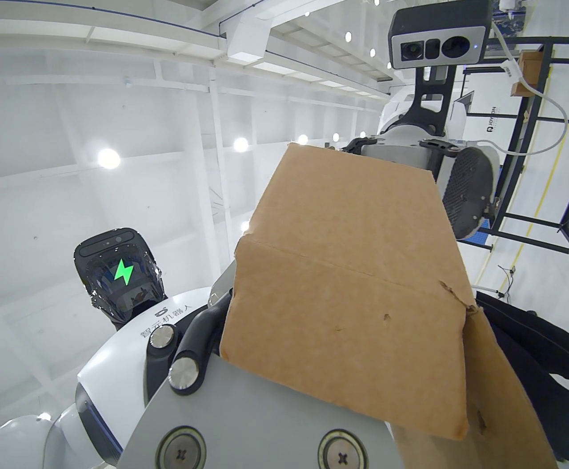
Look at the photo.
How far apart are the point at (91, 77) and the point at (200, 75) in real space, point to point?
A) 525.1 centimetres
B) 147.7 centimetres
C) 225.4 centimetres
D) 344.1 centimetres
B
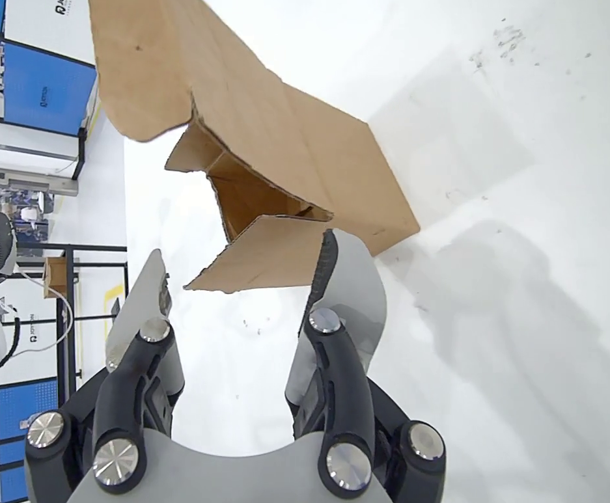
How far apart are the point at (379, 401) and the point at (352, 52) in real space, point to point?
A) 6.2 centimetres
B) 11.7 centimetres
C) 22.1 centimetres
C
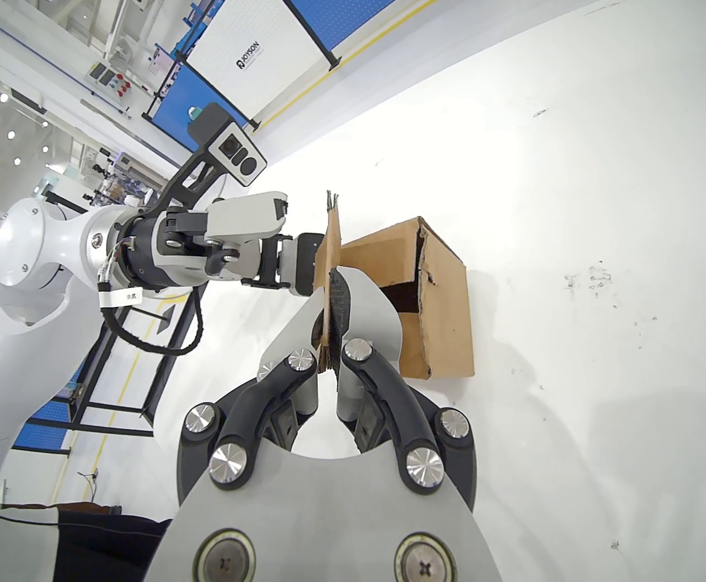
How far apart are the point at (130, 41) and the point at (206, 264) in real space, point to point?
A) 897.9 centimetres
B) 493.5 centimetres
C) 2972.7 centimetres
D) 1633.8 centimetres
B
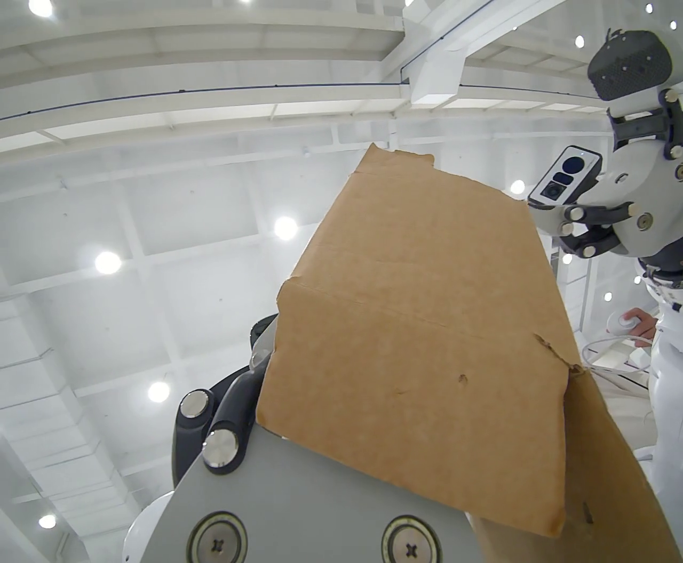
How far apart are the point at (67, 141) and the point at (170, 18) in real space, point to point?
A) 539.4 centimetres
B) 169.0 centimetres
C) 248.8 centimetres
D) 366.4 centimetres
B
